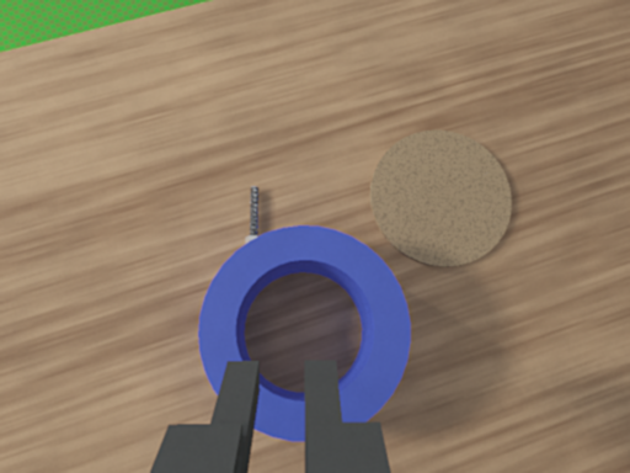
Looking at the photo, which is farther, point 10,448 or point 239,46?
point 239,46

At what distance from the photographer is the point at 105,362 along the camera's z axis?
297 mm

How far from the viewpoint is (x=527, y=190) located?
33.5 centimetres

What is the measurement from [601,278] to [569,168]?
0.08 meters

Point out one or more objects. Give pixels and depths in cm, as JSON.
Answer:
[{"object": "coaster", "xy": [441, 198], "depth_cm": 32.6}, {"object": "bolt", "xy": [254, 213], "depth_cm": 31.5}]

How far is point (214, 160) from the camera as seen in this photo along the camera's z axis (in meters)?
0.33

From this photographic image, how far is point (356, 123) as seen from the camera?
1.117 feet

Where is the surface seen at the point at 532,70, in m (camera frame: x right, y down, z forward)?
(0.163, -0.124, 0.356)

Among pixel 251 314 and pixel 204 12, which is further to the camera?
pixel 204 12

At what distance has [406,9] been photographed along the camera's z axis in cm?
36.3

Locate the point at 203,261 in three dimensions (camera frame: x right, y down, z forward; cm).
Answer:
(-7.3, 1.7, 31.4)

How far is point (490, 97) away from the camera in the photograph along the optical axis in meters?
0.35

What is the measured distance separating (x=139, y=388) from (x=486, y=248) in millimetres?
241

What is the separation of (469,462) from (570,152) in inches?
8.83

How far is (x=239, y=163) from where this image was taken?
0.33 meters

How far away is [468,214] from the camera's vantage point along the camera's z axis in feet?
1.07

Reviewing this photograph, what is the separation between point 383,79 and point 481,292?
0.17 m
